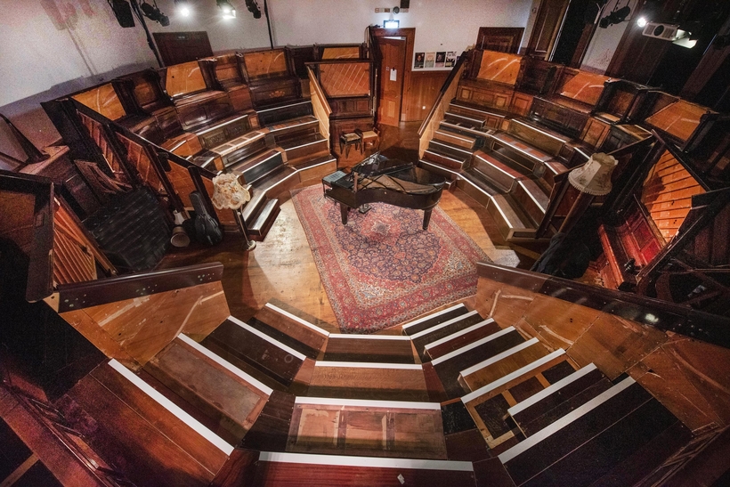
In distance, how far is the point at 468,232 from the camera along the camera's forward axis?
508cm

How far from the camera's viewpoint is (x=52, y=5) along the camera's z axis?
12.5 feet

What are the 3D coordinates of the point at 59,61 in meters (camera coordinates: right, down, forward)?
(-4.06, -2.41, 3.94)

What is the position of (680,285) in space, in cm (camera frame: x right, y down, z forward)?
(300, 40, 282)

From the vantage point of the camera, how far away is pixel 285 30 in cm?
636

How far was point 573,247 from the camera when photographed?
354cm

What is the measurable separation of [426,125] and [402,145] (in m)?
1.06

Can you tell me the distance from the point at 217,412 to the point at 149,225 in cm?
352

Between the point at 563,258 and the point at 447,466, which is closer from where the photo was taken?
the point at 447,466

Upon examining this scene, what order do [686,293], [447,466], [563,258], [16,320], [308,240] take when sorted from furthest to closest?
[308,240], [563,258], [686,293], [16,320], [447,466]

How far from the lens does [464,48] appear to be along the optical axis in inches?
277

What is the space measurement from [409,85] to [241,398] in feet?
25.9

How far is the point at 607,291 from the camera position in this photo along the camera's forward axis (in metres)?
1.95

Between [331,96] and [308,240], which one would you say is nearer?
[308,240]

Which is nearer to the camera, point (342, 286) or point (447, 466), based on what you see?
point (447, 466)

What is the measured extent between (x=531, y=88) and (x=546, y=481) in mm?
6700

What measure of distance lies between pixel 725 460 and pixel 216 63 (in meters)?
7.53

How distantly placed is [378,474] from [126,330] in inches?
75.5

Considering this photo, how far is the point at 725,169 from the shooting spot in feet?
9.25

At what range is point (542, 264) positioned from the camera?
3.55m

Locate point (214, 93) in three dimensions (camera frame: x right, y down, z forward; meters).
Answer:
(-2.85, -2.84, 5.64)

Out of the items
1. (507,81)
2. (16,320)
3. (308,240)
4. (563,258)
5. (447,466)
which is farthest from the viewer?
(507,81)

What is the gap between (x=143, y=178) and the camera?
14.5 ft
